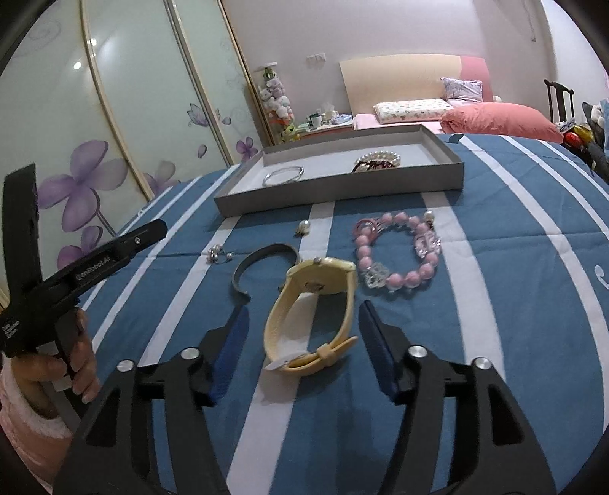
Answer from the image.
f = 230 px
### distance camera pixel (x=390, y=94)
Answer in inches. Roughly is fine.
67 in

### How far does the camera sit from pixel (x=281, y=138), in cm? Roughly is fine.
214 cm

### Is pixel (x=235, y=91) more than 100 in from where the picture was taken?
nope

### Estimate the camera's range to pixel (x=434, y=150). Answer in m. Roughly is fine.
0.30 m

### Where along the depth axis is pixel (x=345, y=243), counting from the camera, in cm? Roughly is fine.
22 cm

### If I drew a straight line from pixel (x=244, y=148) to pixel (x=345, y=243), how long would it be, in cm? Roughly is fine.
189 cm

